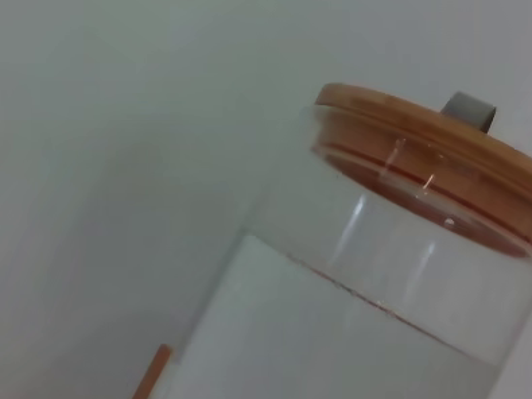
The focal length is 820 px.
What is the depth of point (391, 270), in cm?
37.0
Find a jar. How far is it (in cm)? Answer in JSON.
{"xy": [399, 248], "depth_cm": 37.0}
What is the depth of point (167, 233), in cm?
52.8
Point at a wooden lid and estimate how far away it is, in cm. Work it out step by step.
Location: (455, 175)
Endpoints: (429, 218), (472, 126)
Apparent span = √((472 - 429)² + (218 - 126)²) = 102 px
Real span ≈ 4.4 cm
Distance from the camera = focal length · real span / apparent span = 820 · 4.4 / 102 = 35.4 cm
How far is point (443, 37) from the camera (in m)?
0.559
